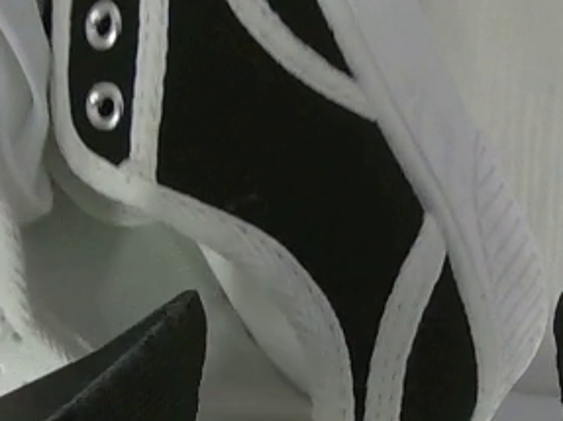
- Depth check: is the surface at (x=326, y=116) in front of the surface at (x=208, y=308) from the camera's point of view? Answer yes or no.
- yes
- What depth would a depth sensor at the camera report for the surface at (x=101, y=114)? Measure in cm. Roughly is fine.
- 14 cm
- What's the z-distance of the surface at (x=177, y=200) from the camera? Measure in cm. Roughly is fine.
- 13 cm
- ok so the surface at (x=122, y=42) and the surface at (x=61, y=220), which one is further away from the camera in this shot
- the surface at (x=61, y=220)
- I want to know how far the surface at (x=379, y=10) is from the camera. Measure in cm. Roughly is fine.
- 14 cm
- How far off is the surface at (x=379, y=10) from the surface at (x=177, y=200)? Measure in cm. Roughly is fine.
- 5 cm
